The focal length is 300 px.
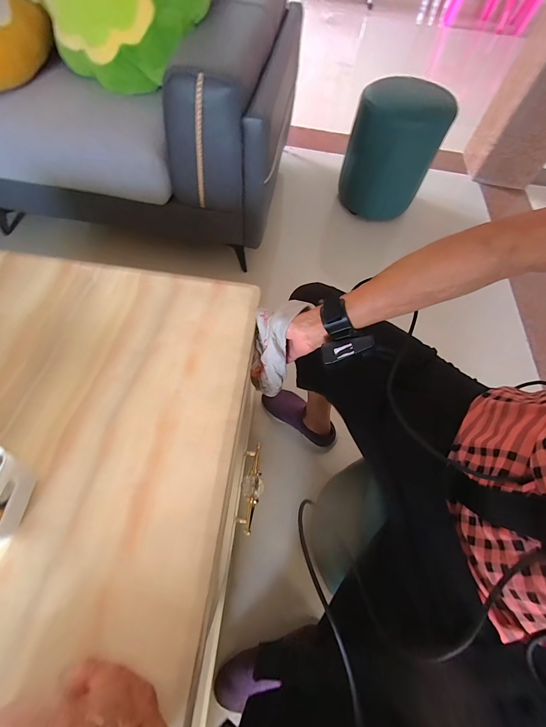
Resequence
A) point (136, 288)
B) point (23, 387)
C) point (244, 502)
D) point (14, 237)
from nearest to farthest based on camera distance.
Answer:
point (23, 387) < point (136, 288) < point (244, 502) < point (14, 237)

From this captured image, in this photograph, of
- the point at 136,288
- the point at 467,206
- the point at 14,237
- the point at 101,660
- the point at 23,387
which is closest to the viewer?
the point at 101,660

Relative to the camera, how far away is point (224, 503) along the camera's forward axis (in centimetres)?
37.2

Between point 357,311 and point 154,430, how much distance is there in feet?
1.03

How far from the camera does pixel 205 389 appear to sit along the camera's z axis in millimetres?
430

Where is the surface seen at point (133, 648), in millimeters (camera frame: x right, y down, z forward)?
(-136, 280, 295)

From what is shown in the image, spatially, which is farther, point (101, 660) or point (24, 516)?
point (24, 516)

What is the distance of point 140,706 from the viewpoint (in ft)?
0.87

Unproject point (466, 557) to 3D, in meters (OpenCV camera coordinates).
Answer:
(0.200, 0.201, 0.312)

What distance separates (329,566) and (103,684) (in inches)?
20.69

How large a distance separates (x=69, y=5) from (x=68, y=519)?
1.30 m

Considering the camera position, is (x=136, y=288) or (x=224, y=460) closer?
(x=224, y=460)

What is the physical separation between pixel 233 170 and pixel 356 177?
67.2 centimetres

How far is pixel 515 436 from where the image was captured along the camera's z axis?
0.999ft

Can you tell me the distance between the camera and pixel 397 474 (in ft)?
1.31

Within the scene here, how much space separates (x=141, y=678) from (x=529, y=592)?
0.35 m

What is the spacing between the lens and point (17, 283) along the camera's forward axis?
19.56 inches

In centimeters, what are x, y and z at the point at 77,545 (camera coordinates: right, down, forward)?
(-22.0, 20.5, 33.9)

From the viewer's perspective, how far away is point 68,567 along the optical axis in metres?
0.33

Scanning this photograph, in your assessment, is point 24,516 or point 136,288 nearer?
point 24,516

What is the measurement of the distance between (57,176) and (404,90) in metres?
1.22

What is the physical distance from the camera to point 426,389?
0.44m

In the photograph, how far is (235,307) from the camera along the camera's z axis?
0.52 m
